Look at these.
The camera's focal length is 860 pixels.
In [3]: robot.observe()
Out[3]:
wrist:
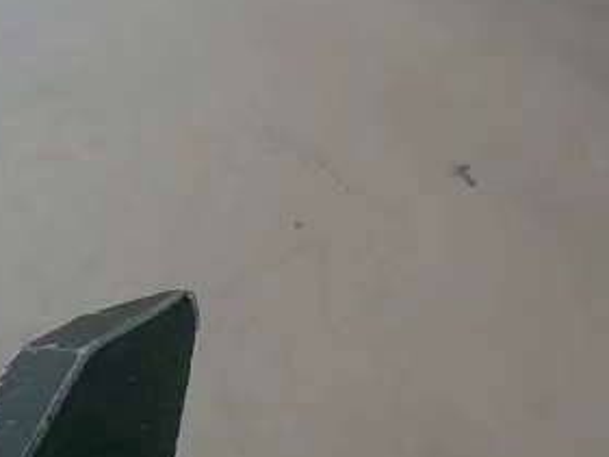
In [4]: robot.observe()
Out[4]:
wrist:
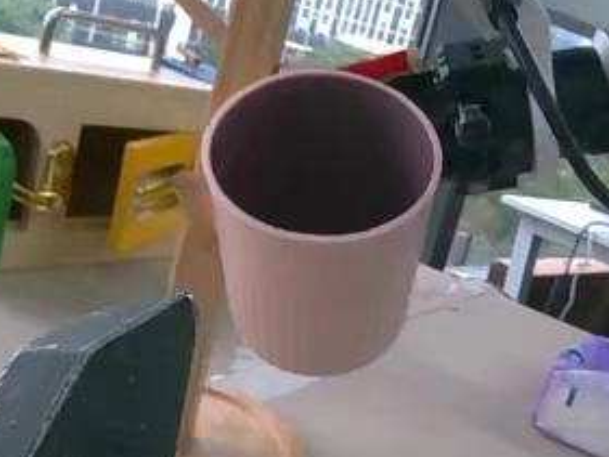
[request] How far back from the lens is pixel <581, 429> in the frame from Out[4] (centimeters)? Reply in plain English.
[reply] It's 50 centimeters away.
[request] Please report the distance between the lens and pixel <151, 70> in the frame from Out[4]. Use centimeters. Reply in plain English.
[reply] Its depth is about 64 centimeters.
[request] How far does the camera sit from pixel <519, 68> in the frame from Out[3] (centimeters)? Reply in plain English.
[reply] Estimated at 28 centimeters.
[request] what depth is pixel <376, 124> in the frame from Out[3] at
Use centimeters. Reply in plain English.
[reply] It's about 24 centimeters away.
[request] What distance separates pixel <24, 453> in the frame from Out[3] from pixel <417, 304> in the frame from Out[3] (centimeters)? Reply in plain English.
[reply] Around 13 centimeters, point to point.
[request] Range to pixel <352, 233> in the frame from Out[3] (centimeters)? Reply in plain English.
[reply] 20 centimeters or so.
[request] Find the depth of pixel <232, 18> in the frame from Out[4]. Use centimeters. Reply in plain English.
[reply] Maybe 32 centimeters.
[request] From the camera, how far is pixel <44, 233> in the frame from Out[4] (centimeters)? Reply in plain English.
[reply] Maybe 57 centimeters.
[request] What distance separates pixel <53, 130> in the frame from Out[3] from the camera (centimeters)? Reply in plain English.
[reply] About 21 centimeters.
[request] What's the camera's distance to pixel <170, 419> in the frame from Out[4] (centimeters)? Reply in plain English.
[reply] I'd say 9 centimeters.
